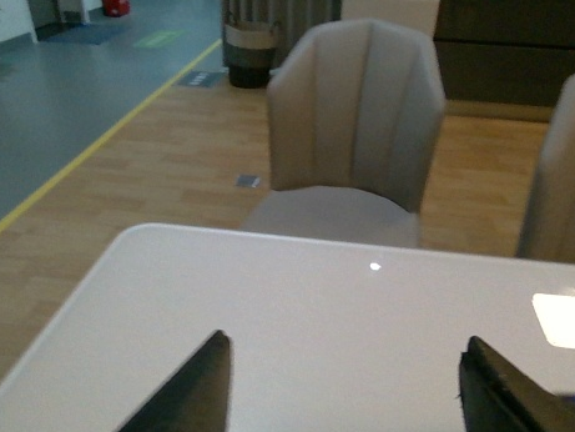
When pixel (387,415) and pixel (278,106) are compared by camera distance, the farther is pixel (278,106).
The image puts pixel (409,234) at a depth of 1.31 m.
Comparing pixel (391,63) and pixel (84,342), the smaller distance from the camera belongs to pixel (84,342).
Pixel (425,135) appears at a camera distance of 1.25 m.
